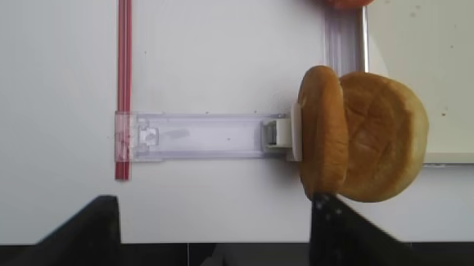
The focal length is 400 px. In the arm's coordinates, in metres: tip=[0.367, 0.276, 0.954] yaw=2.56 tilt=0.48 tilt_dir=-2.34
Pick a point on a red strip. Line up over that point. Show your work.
Red strip: pixel (124, 74)
Where the gripper would land: (188, 190)
Gap right in the image ≈ -0.049 m
Gap up in the image ≈ 0.090 m
Image right, in the arm's axes = (cos(yaw), sin(yaw)) = (cos(2.56), sin(2.56)) = (-0.836, 0.549)
Image up, in the arm's axes = (-sin(yaw), cos(yaw)) = (-0.549, -0.836)
Move = gap right × image right + gap up × image up = -0.049 × (-0.836, 0.549) + 0.090 × (-0.549, -0.836) = (-0.008, -0.102) m
New position = tip + move = (0.367, 0.276) + (-0.008, -0.102) = (0.359, 0.174) m
Distance to move = √((-0.008)² + (-0.102)²) = 0.102 m
Lined up already (within 0.02 m)? 0.102 ≥ 0.02, so no
